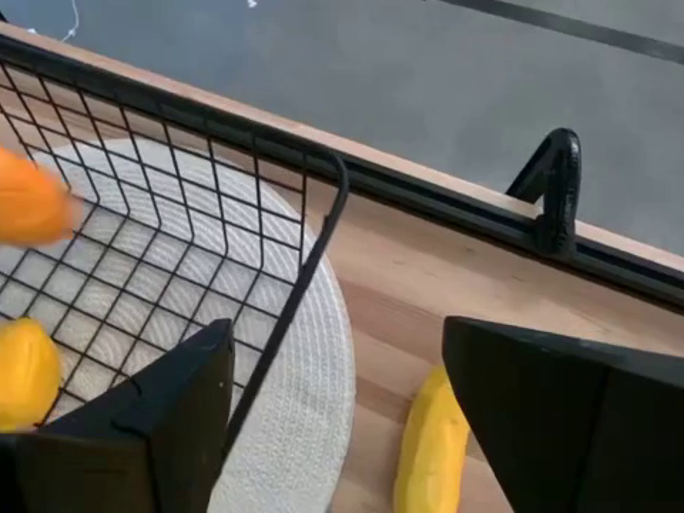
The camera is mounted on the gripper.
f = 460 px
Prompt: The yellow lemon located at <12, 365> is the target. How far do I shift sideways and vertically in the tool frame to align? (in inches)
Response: left: 7.1 in and down: 3.9 in

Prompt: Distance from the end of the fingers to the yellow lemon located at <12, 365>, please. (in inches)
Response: approximately 9.8 in

